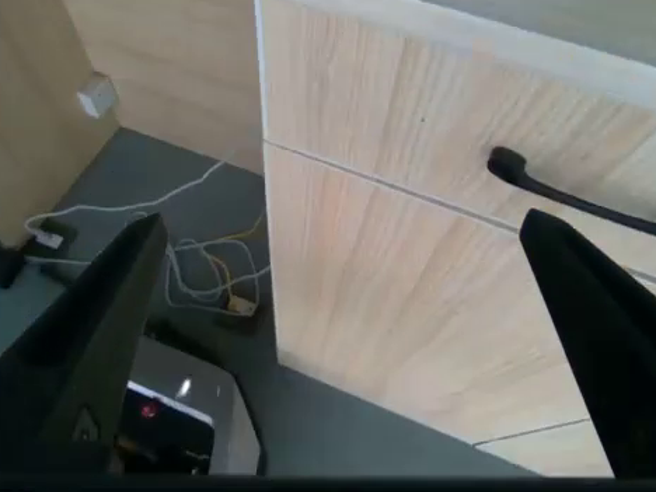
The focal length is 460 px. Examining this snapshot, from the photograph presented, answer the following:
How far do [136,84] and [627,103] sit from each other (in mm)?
1280

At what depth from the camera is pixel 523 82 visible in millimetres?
279

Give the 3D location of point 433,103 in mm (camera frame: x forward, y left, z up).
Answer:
(318, -73, 98)

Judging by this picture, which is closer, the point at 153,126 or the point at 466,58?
the point at 466,58

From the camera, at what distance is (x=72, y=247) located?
4.254 ft

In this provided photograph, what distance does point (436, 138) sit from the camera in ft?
1.13

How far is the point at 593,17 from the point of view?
0.26 metres

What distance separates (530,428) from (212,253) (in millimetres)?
900

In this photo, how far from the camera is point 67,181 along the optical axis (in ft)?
4.45

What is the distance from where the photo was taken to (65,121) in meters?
1.25

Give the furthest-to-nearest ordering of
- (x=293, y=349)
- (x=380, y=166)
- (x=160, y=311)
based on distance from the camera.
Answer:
(x=160, y=311), (x=293, y=349), (x=380, y=166)

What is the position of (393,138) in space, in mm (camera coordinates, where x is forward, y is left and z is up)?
(360, -51, 84)

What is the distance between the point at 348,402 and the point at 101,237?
0.83m

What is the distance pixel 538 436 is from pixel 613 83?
757mm

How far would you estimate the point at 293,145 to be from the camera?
1.329 ft

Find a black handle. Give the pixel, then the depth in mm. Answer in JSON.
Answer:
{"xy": [596, 203], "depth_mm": 333}

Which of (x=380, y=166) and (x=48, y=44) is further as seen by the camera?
(x=48, y=44)

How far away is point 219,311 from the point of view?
125.0 cm
